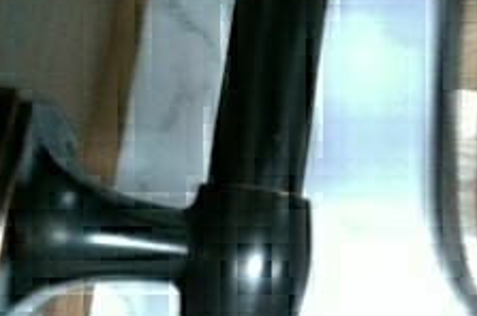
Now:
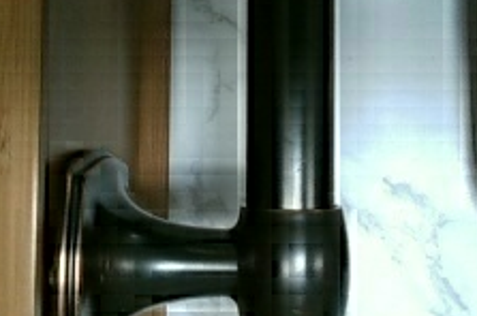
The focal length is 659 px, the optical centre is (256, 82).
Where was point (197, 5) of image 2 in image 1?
[171, 11]
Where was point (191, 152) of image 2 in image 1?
[140, 162]
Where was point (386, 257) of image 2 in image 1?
[333, 303]
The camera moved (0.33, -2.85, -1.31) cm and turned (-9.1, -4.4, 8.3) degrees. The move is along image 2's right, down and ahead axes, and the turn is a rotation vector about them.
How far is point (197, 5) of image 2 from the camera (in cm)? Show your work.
Same point in image 1: (171, 11)
Lens distortion: small
Without the rotation = (171, 11) rotated by (9.1, 4.4, -8.3) degrees = (203, -87)
Disparity in y = -87 − 5 = -92 px
Pixels from centre = -87 − 82 = -169 px
Depth = (focal length × move down − pixels from centre × move ahead) ÷ disparity = (659 × (-2.85) − (-169) × (-1.31)) ÷ (-92) = (-1878.15 − 221.39) ÷ (-92) = -2099.54 ÷ (-92) = 22.8 cm
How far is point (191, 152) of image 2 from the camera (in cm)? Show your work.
Same point in image 1: (140, 162)
Lens distortion: small
Without the rotation = (140, 162) rotated by (9.1, 4.4, -8.3) degrees = (197, 69)
Disparity in y = 69 − 152 = -83 px
Pixels from centre = 69 − 82 = -13 px
Depth = (focal length × move down − pixels from centre × move ahead) ÷ disparity = (659 × (-2.85) − (-13) × (-1.31)) ÷ (-83) = (-1878.15 − 17.03) ÷ (-83) = -1895.18 ÷ (-83) = 22.8 cm
